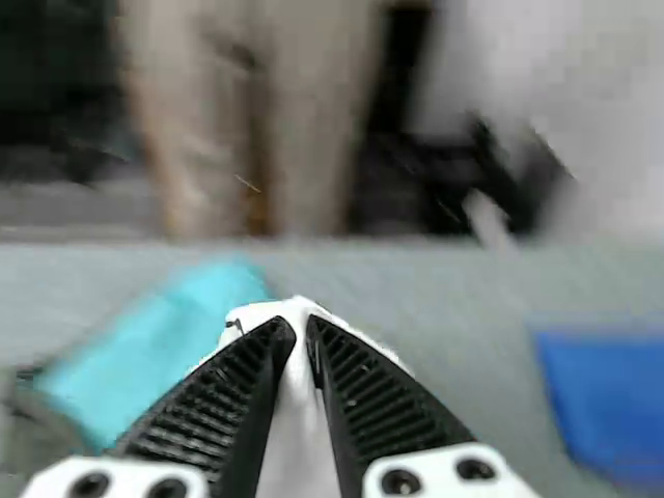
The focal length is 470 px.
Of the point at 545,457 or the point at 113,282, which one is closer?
the point at 545,457

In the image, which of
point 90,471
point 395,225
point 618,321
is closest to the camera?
point 90,471

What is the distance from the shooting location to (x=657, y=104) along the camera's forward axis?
61.2cm

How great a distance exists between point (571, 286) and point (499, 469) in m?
0.497

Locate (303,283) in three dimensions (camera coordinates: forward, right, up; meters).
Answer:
(0.538, -0.019, -0.047)

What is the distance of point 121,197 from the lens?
4.998 ft

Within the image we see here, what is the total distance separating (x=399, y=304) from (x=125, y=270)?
0.331 metres

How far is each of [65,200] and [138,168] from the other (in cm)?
24.8

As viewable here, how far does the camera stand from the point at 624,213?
0.689m

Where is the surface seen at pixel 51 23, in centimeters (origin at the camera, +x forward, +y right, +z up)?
(136.1, -77.4, 63.3)

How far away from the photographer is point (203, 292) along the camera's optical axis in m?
0.515

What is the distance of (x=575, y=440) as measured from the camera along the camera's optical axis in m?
0.381

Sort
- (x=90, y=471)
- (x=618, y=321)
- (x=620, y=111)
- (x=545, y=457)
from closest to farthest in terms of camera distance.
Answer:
(x=90, y=471)
(x=545, y=457)
(x=618, y=321)
(x=620, y=111)

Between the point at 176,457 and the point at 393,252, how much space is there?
0.494 meters

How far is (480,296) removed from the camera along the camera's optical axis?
0.507 metres

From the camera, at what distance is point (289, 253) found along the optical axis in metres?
0.574

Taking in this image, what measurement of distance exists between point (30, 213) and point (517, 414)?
156.3 centimetres

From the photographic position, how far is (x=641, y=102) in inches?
25.01

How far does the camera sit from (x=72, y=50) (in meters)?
1.436

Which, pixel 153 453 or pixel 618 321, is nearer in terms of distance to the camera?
pixel 153 453

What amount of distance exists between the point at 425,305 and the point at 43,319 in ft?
1.389

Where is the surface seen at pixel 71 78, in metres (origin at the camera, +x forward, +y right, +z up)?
(1.487, -0.781, 0.517)

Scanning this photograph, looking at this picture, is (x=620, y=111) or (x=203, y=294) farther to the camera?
(x=620, y=111)
